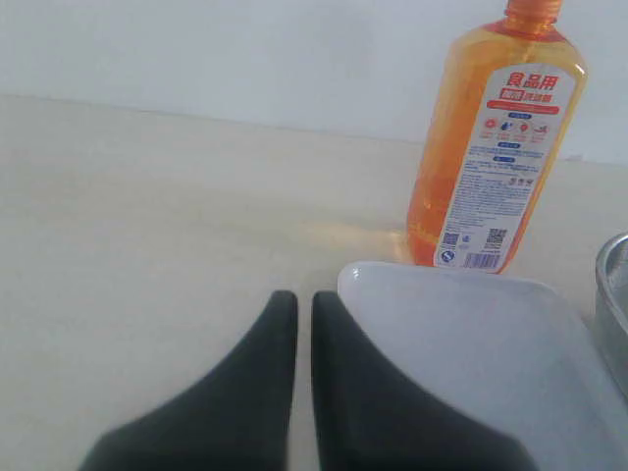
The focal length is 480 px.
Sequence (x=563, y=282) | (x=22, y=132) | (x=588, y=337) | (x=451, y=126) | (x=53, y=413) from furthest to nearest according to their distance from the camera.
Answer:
(x=22, y=132) → (x=563, y=282) → (x=588, y=337) → (x=451, y=126) → (x=53, y=413)

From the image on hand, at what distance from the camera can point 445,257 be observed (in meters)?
0.409

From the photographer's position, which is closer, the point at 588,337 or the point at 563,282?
the point at 588,337

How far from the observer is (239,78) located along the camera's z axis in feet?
2.218

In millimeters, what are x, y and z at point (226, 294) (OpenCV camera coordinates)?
(-71, 67, 399)

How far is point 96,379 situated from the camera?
0.320 m

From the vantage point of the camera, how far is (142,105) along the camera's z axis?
0.714m

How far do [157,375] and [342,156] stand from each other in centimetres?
39.8

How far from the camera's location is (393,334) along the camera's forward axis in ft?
1.239

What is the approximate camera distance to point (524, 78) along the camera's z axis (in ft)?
1.022

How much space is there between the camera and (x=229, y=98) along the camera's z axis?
69.5 cm

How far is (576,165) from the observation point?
2.283 feet

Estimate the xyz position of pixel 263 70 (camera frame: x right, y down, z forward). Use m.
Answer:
(-0.066, -0.198, 0.667)

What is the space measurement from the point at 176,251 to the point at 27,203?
17.0cm

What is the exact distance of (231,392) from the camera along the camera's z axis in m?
0.070

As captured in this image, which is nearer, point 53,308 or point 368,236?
point 53,308

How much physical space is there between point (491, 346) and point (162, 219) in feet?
1.057

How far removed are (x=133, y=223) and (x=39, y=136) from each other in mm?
241

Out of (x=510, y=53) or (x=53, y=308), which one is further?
(x=53, y=308)

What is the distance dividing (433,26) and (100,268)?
1.576 feet

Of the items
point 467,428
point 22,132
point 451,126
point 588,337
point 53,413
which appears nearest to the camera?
point 467,428

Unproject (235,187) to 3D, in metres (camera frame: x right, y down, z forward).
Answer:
(-0.086, -0.030, 0.550)

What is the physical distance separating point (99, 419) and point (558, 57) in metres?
0.360
